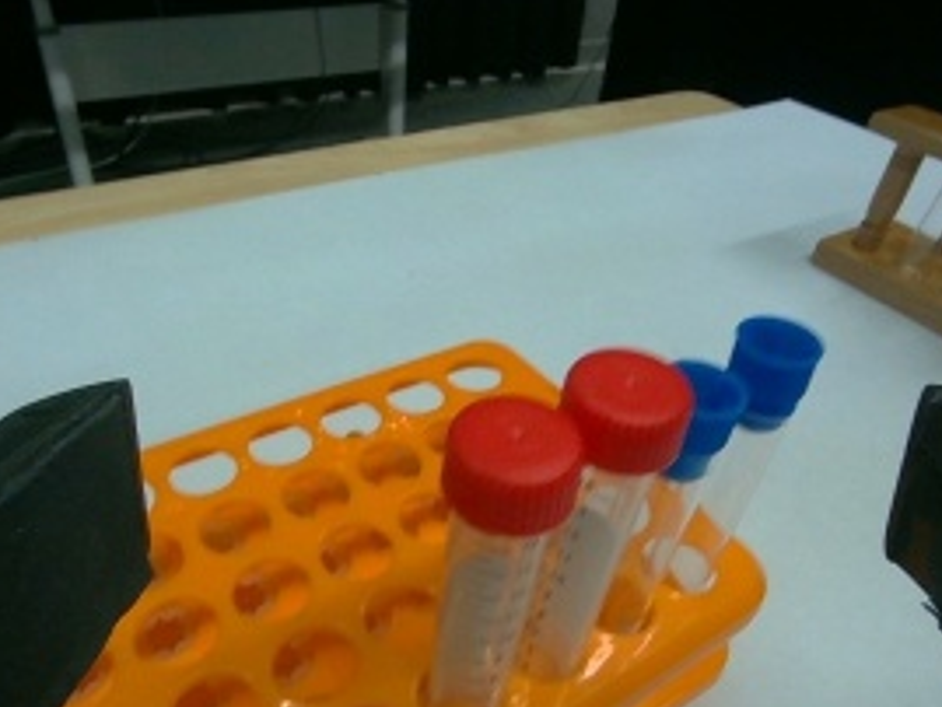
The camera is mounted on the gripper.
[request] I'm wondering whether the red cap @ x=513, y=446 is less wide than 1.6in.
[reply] yep
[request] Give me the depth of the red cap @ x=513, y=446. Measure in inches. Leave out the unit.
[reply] 4.4
